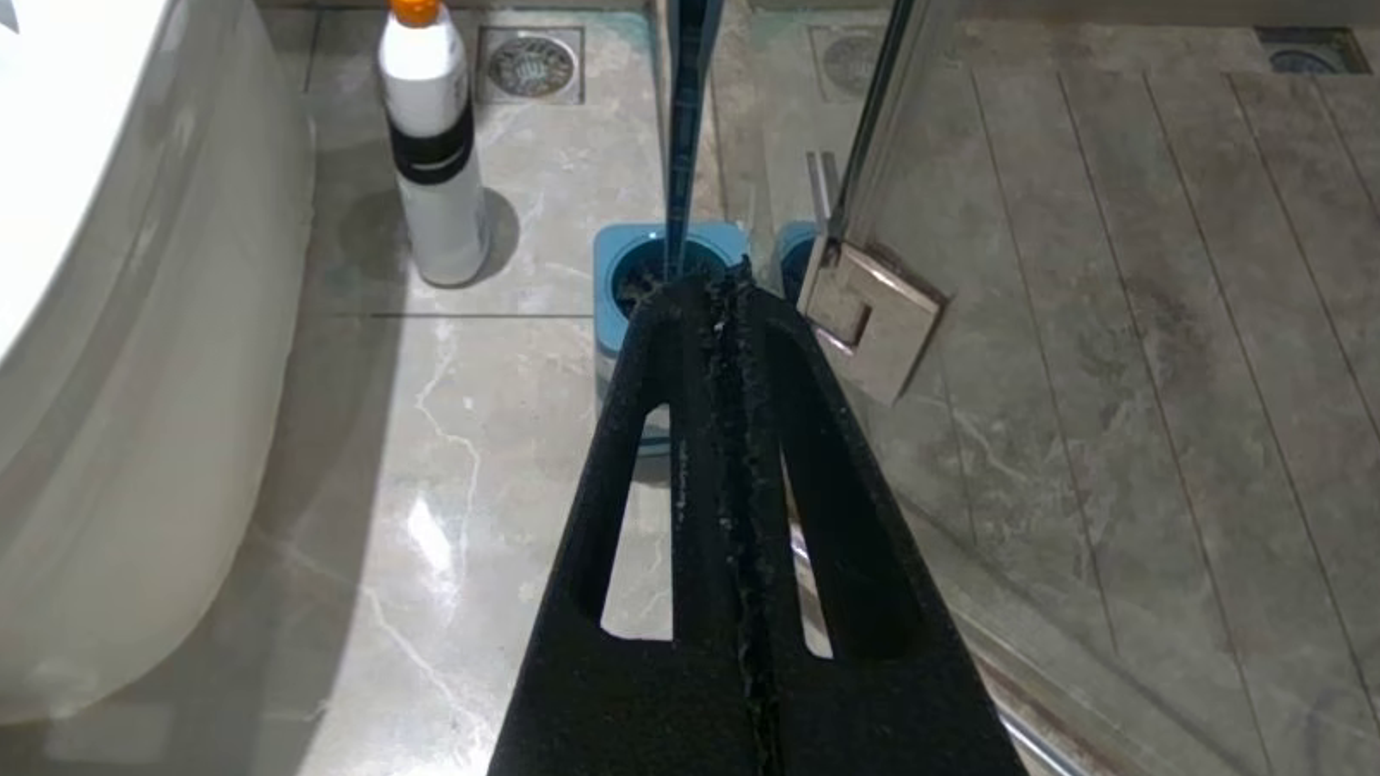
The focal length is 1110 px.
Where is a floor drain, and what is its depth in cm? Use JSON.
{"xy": [527, 59], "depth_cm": 93.9}
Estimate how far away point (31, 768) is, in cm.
67.5
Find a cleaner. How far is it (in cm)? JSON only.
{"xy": [420, 45], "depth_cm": 66.7}
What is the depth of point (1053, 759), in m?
0.604
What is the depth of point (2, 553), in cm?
44.6
